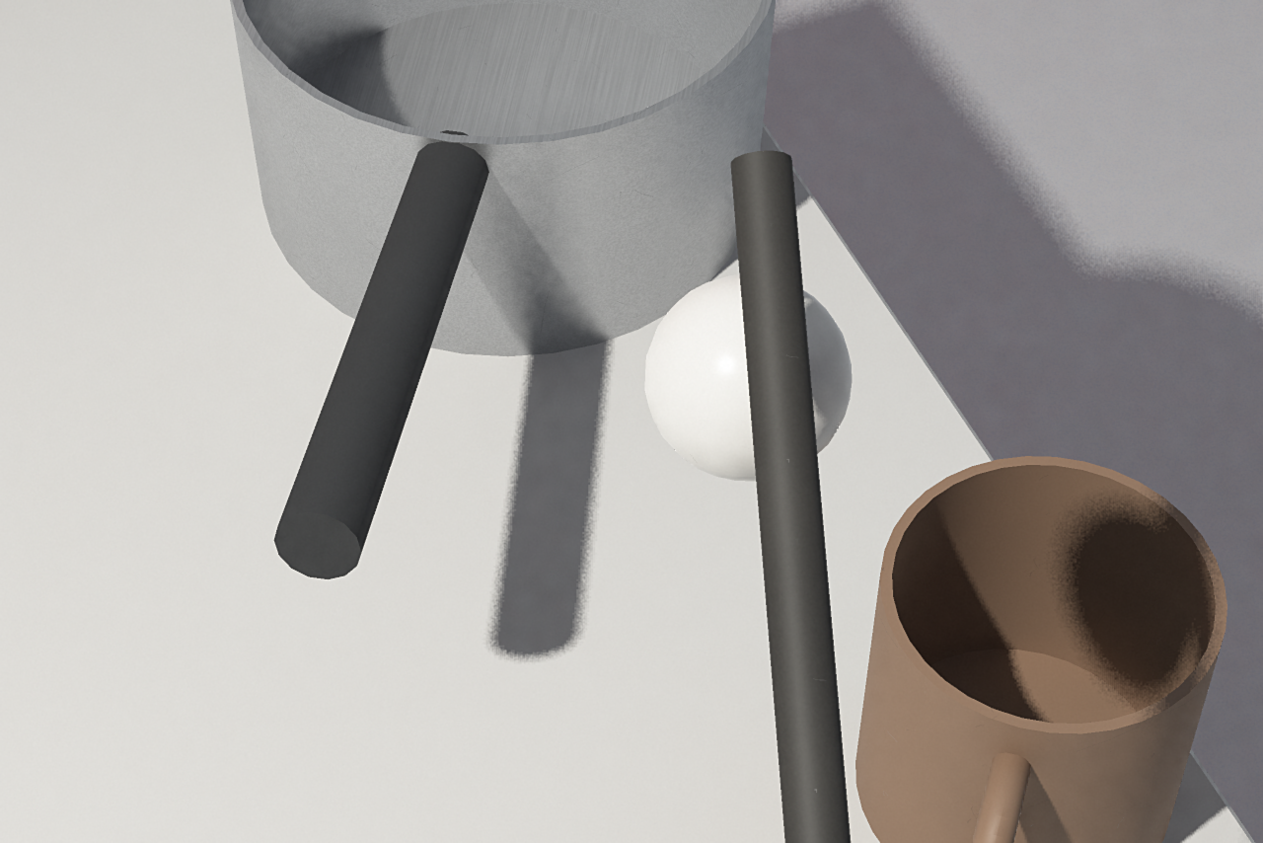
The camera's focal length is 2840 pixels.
Operator: Which is closer to the camera if you compare the point at <1077, 64> and the pot located at <528, 202>?
Robot: The pot located at <528, 202>.
Operator: Range to the point at <500, 117>? A rough figure will do.
Robot: 0.96 meters.
Operator: Camera-to-point at <664, 494> range? A rough figure will do.
Robot: 0.86 meters.
Operator: How far is the point at <192, 719> from me, looking through this camera? A rough figure will do.
Robot: 0.80 meters.
Operator: Does the camera see the point at <754, 112> from a shorter distance than the point at <955, 696>? Write 1 for yes and 0 for no.
Robot: 0
Operator: What's the range from the camera to the point at <1145, 665>? A rough figure will do.
Robot: 0.79 meters.
